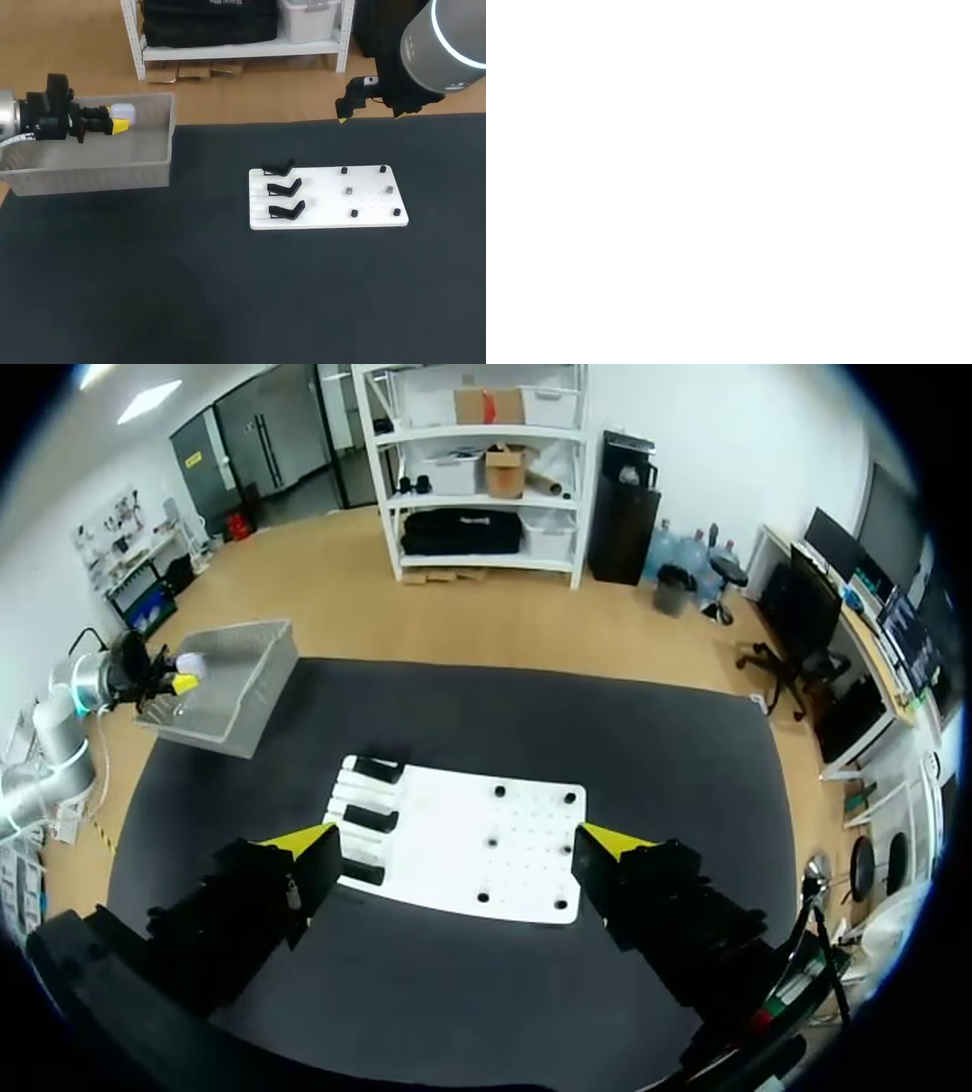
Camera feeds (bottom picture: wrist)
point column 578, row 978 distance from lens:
234 millimetres
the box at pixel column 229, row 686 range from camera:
503 millimetres
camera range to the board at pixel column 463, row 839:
329 millimetres
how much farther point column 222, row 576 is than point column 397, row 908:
2285 millimetres
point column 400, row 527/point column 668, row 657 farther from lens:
point column 400, row 527
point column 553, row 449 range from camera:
1448 millimetres
